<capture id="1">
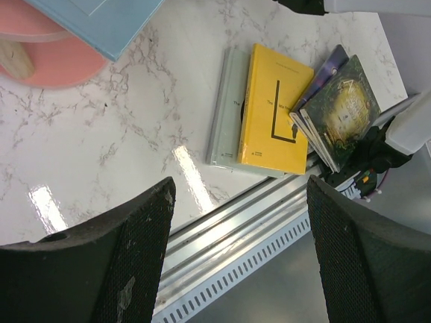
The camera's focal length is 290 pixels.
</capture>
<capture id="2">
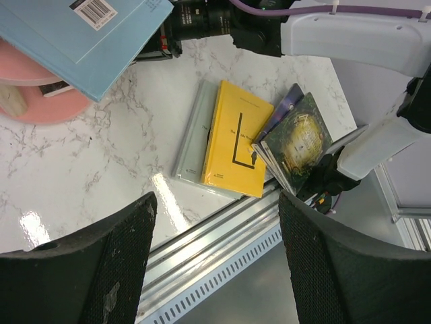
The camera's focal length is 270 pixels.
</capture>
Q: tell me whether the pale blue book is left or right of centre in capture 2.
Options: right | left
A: left
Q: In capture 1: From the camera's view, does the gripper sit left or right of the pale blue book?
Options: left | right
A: right
